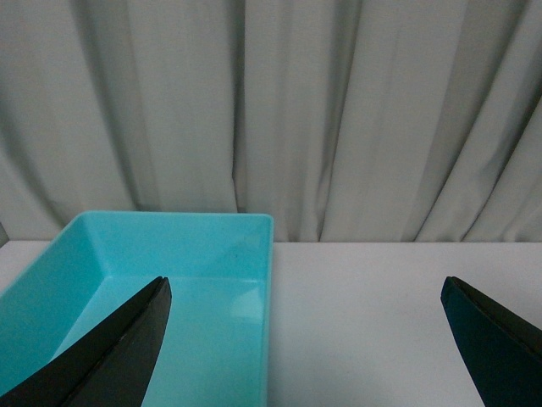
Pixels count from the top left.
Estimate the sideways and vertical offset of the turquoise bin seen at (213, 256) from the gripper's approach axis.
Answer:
Move 0.083 metres to the left and 0.206 metres down.
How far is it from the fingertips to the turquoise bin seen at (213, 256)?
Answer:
Close to 0.353 metres.
